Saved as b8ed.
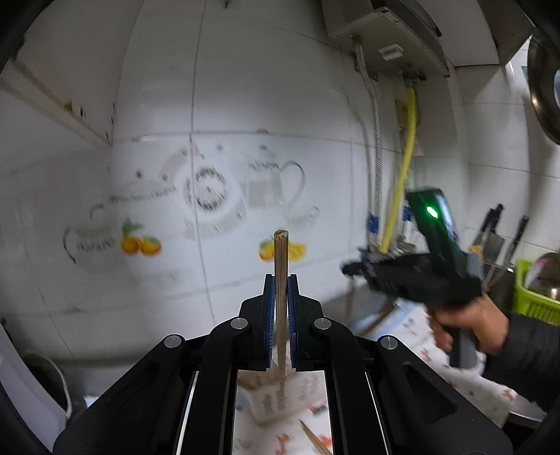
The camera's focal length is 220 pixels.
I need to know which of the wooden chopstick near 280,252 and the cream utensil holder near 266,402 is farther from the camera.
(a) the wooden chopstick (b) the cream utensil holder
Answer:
(b) the cream utensil holder
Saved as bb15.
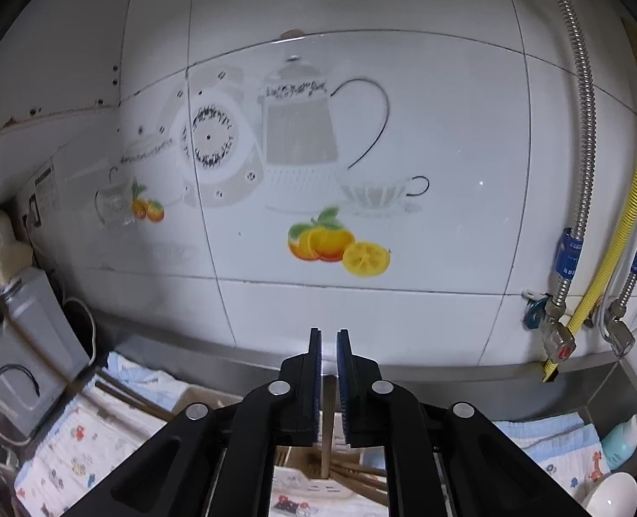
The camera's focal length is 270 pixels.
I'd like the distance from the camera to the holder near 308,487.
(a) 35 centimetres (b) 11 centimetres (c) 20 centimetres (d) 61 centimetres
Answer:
(c) 20 centimetres
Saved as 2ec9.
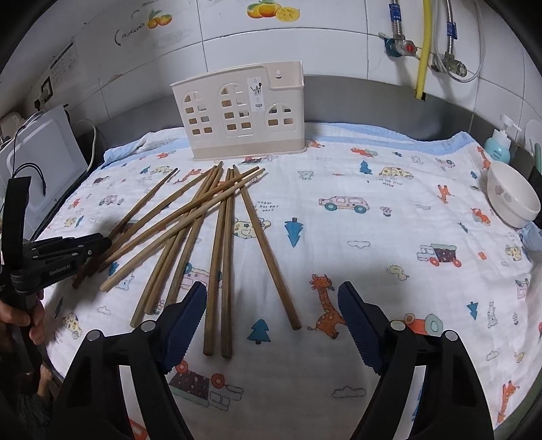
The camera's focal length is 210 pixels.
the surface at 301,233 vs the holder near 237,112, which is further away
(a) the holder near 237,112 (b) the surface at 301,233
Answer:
(a) the holder near 237,112
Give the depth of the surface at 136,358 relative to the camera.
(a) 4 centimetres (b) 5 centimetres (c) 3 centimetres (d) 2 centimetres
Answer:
(b) 5 centimetres
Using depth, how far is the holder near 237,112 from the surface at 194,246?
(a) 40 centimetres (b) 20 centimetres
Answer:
(b) 20 centimetres
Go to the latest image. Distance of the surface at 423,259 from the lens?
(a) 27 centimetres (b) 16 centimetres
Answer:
(b) 16 centimetres
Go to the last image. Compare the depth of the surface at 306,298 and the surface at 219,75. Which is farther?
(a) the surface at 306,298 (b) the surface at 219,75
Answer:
(b) the surface at 219,75
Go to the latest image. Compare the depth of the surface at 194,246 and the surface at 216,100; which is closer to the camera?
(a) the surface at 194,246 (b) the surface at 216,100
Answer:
(a) the surface at 194,246
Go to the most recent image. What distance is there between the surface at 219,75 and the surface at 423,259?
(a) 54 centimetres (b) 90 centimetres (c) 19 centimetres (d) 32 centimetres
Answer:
(d) 32 centimetres
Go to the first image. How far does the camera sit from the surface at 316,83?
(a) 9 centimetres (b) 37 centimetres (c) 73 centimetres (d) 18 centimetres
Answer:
(b) 37 centimetres
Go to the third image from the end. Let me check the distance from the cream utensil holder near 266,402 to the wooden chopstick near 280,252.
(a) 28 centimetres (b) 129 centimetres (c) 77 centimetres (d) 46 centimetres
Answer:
(a) 28 centimetres
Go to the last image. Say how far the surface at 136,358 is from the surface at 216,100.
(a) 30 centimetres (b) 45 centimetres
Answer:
(a) 30 centimetres
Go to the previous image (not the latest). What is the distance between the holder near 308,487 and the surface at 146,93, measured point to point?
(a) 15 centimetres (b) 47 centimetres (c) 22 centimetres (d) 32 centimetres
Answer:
(b) 47 centimetres
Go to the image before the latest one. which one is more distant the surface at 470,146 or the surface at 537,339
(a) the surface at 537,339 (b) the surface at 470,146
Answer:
(a) the surface at 537,339
